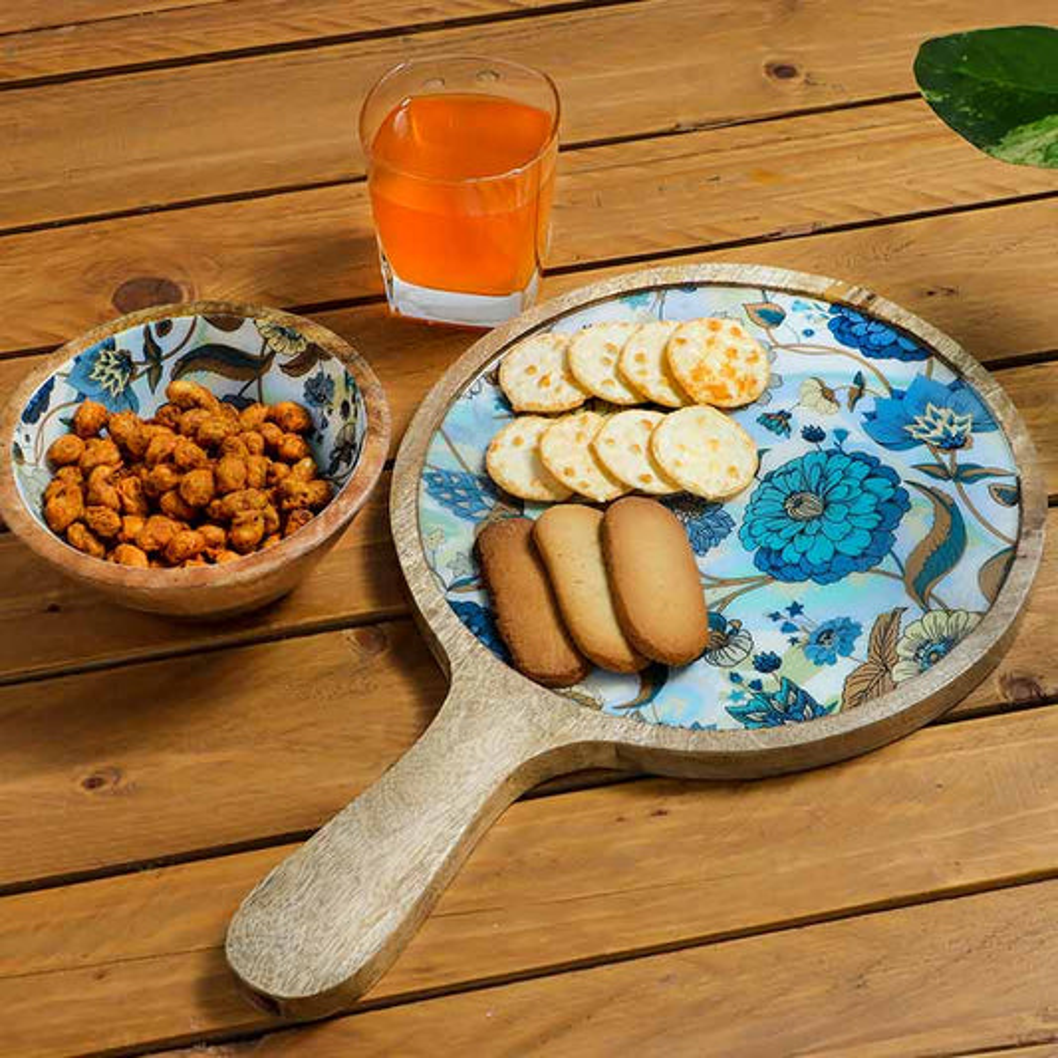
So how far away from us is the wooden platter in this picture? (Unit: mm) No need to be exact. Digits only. 919
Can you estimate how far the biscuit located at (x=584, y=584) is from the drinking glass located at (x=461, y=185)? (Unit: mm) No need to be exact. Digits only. 186
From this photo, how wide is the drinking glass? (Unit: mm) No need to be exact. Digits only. 82
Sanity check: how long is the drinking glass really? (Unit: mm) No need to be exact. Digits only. 118
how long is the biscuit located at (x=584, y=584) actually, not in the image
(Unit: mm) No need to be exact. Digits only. 70
